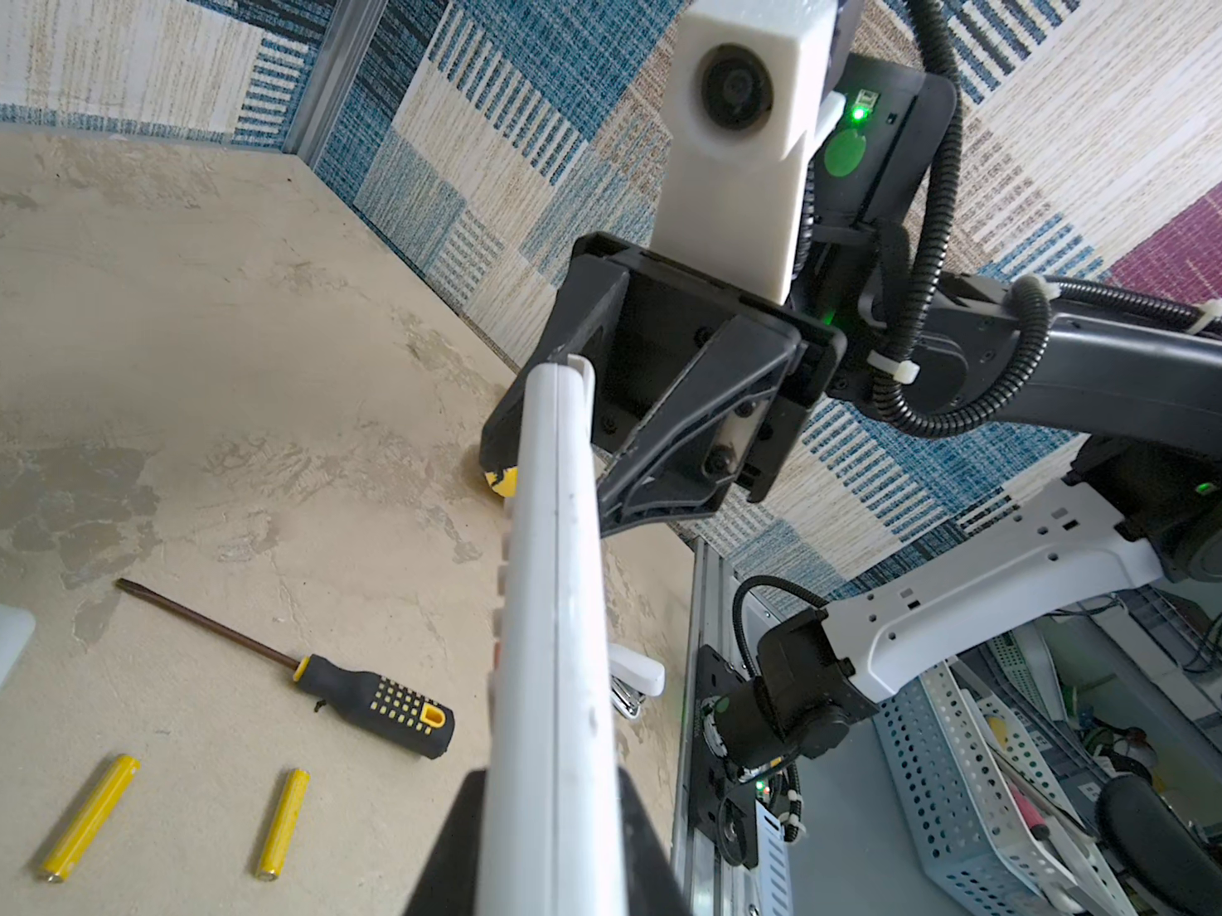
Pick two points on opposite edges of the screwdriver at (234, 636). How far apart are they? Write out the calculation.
Actual size ~ 19.1 cm
Endpoints: (115, 581), (450, 738)
Size in pixels = sqrt((450 - 115)**2 + (738 - 581)**2) = 370 px
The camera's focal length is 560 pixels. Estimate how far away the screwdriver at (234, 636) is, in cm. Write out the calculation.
Depth = focal length * actual size / size in pixels = 560 * 19.1 / 370 = 28.9 cm
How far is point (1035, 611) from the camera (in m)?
0.373
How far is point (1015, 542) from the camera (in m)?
0.377
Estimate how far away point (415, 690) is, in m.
0.356
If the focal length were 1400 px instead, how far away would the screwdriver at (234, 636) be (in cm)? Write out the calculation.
Depth = focal length * actual size / size in pixels = 1400 * 19.1 / 370 = 72.3 cm
